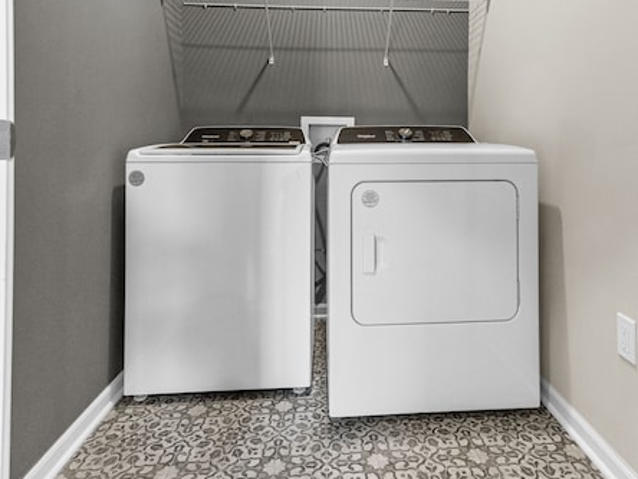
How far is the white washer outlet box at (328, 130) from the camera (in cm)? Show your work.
Opposite edges: (300, 124), (355, 124)
Actual size ≈ 29.7 cm
Size in pixels = 355 - 300 = 55 px
Focal length ≈ 460 px
Distance from the camera = focal length · actual size / size in pixels = 460 · 29.7 / 55 = 248.4 cm
